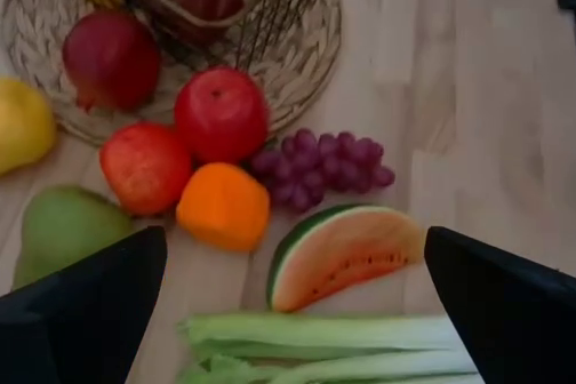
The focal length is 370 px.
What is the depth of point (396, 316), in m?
0.298
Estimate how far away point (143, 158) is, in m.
0.274
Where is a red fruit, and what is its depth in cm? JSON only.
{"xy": [222, 111], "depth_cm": 28.0}
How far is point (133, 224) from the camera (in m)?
0.290
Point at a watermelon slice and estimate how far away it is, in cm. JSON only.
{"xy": [356, 241], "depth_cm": 30.5}
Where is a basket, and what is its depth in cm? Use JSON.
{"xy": [229, 40], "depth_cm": 39.1}
